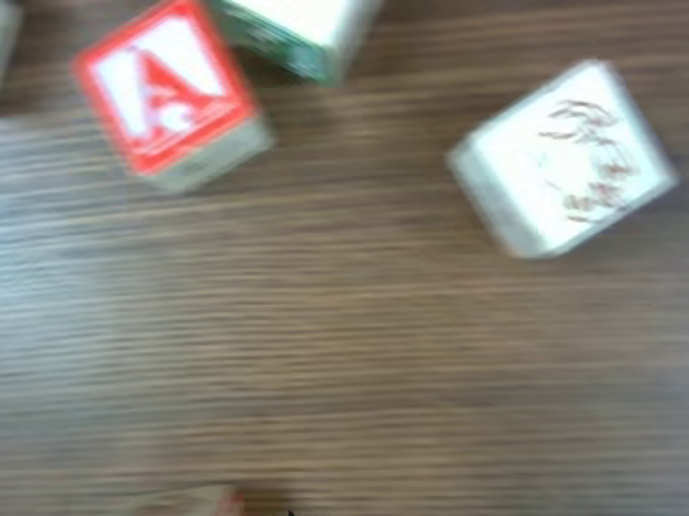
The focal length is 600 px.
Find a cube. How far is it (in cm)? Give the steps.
Location: (563, 166)
Edge pixels: (521, 101), (602, 230)
Size in pixels = √((602 − 521)² + (230 − 101)²) = 152 px
Physical size ≈ 3.2 cm
Depth = focal length × physical size / size in pixels = 600 × 3.2 / 152 = 12.6 cm
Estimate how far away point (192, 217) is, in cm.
16.2
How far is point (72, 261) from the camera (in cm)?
16.6
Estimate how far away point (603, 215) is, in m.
0.124
